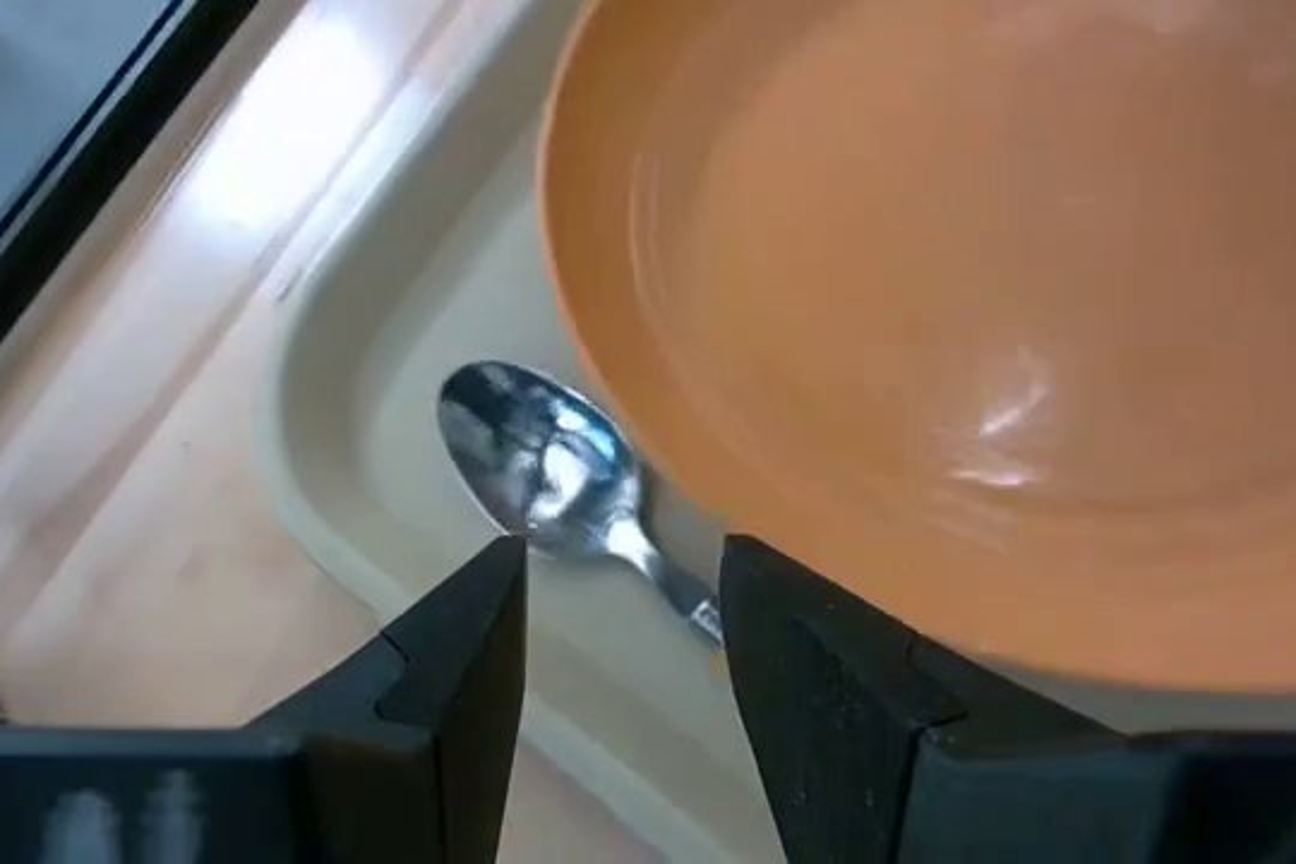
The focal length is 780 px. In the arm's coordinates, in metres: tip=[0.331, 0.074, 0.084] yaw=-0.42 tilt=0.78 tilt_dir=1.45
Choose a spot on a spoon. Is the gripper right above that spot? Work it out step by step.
Spoon: pixel (546, 469)
Spot straight below the gripper: (711, 651)
Gap right in the image ≈ -0.039 m
Gap up in the image ≈ 0.047 m
Image right, in the arm's axes = (cos(yaw), sin(yaw)) = (cos(-0.42), sin(-0.42)) = (0.913, -0.408)
Image up, in the arm's axes = (-sin(yaw), cos(yaw)) = (0.408, 0.913)
Move = gap right × image right + gap up × image up = -0.039 × (0.913, -0.408) + 0.047 × (0.408, 0.913) = (-0.016, 0.059) m
New position = tip + move = (0.331, 0.074) + (-0.016, 0.059) = (0.315, 0.133) m
Length of the move = √((-0.016)² + 0.059²) = 0.061 m
Lined up (within 0.02 m)? 0.061 ≥ 0.02, so no
